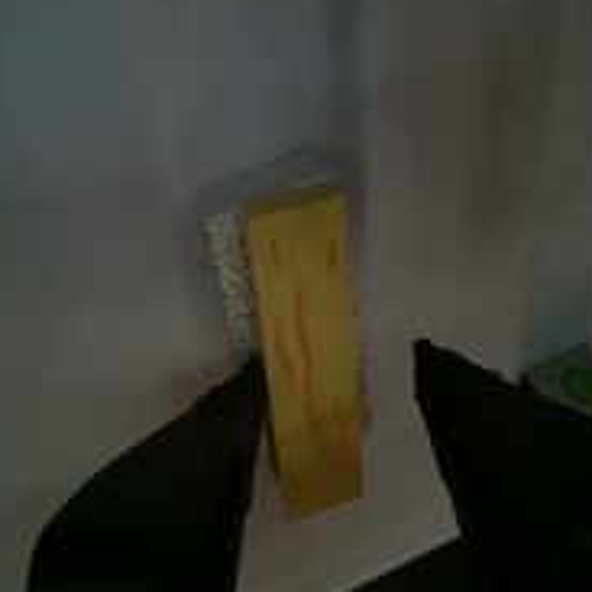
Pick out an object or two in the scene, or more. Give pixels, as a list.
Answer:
- egg (321,347)
- rice (231,241)

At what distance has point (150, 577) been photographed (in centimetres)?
7.1

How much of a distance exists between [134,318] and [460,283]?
104 mm

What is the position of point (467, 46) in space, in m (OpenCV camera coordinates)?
(0.049, -0.054, 0.143)

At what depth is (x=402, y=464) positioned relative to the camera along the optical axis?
189mm

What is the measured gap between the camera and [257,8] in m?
0.130

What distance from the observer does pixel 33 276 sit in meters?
0.141

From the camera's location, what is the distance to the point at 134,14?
0.125 metres

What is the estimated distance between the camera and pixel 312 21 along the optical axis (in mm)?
133

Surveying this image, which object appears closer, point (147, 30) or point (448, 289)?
point (147, 30)

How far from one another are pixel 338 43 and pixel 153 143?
2.08 inches

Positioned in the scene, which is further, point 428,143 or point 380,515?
point 380,515

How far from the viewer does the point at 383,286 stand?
16.3 cm

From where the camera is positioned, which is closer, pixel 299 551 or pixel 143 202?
pixel 143 202

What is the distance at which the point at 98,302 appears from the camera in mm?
147

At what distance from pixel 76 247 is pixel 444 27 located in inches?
4.39

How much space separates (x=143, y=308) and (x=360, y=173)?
7.0 cm

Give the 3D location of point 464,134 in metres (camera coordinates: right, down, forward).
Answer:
(0.051, -0.037, 0.151)
